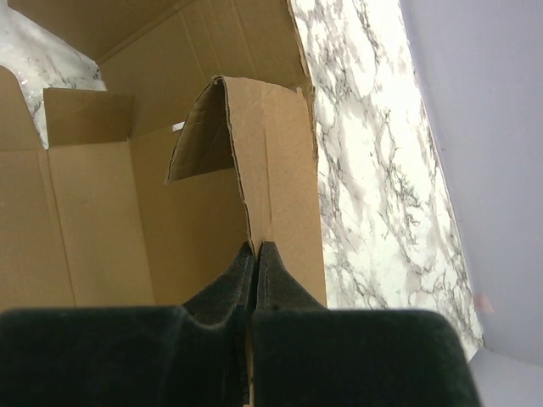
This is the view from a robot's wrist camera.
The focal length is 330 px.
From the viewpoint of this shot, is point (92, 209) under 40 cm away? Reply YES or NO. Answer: YES
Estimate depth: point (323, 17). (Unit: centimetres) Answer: Roughly 38.8 cm.
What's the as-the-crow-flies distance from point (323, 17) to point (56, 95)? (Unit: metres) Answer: About 0.304 m, straight-line.
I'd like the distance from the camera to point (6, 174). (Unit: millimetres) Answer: Looks like 226 mm.
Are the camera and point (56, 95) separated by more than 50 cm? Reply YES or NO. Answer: NO
